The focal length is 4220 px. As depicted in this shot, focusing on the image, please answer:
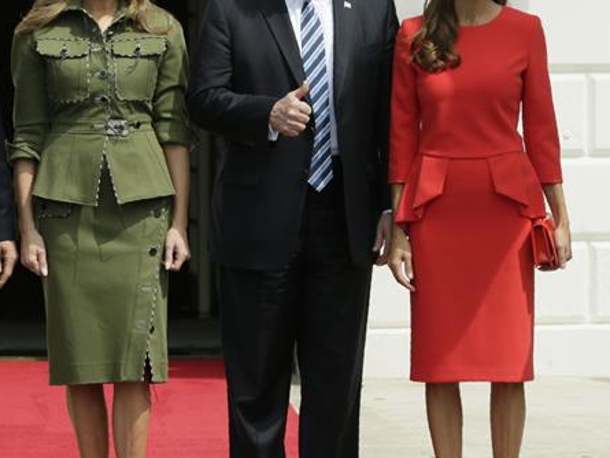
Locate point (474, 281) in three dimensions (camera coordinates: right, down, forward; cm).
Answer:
(49, 15, 1215)

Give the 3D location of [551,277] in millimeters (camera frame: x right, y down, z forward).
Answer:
(1272, 251, 21764)

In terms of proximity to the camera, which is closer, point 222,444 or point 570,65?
point 222,444

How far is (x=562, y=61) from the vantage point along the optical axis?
857 inches

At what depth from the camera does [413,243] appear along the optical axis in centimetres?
1220

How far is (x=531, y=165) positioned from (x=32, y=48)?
149 cm

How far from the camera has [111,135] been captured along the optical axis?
12.2 meters

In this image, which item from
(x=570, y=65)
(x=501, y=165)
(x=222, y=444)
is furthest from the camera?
(x=570, y=65)

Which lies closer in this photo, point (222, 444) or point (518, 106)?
point (518, 106)

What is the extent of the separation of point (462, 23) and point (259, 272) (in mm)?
957

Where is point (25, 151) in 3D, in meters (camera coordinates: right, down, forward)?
(-0.82, -0.23, 12.32)

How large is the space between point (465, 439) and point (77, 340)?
510cm

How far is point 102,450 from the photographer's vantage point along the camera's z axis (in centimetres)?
1238

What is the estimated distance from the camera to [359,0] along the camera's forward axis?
1253 centimetres

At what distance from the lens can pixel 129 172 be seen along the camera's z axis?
39.9ft

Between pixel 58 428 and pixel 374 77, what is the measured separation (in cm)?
574

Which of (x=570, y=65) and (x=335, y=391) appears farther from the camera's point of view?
(x=570, y=65)

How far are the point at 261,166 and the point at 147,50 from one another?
0.48m

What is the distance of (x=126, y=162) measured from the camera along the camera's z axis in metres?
12.2

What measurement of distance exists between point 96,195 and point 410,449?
4.91 m

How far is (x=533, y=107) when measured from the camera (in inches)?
476

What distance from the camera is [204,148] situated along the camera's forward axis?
27.9 m

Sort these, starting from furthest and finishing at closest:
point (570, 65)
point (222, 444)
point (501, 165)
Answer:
point (570, 65), point (222, 444), point (501, 165)
